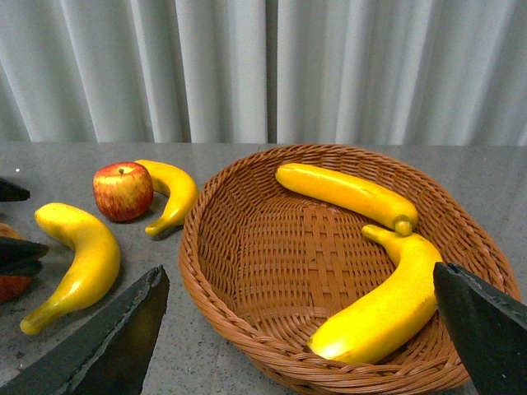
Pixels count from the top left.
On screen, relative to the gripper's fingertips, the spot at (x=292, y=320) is lower.
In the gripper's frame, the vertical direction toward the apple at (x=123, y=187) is down.
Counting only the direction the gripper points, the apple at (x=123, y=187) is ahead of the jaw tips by 26 cm.
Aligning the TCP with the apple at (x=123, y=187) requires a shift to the left.
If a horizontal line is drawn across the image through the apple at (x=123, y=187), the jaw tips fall below it.
